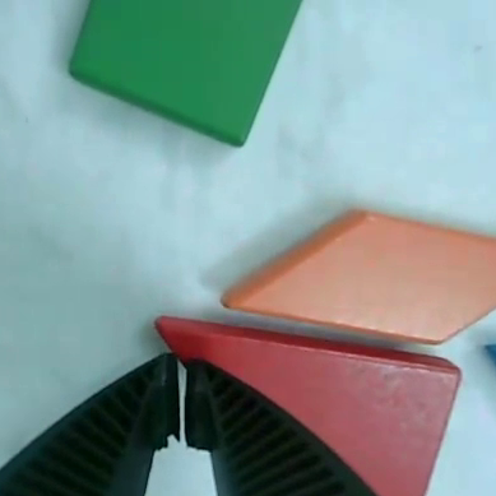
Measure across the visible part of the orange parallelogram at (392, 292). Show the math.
Physical size ≈ 2.9 cm
Endpoints: (384, 337), (407, 218)
Size in the image = √((407 - 384)² + (337 - 218)²) = 121 px
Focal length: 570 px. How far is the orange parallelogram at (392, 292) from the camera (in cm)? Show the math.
Distance from the camera = focal length × physical size / size in the image = 570 × 2.9 / 121 = 13.7 cm
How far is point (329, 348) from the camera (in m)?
0.141
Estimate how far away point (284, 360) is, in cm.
13.9
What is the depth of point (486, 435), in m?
0.156
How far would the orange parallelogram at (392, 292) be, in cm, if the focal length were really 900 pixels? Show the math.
Distance from the camera = focal length × physical size / size in the image = 900 × 2.9 / 121 = 21.6 cm
